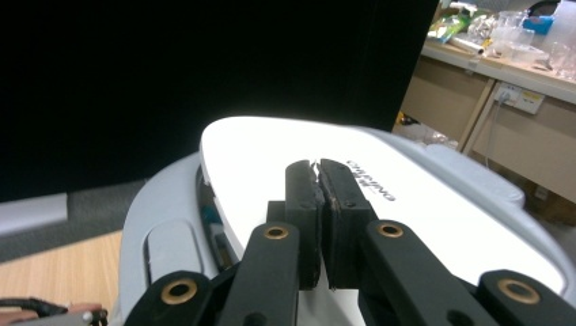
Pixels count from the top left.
- Is the surface at column 281, row 49 out past 140 cm from the camera? Return a boolean.
- false
- Is the surface at column 204, row 88 out past 58 cm from the camera? Return a boolean.
- true
- Is the surface at column 159, row 249 out past 26 cm from the camera? Return a boolean.
- false
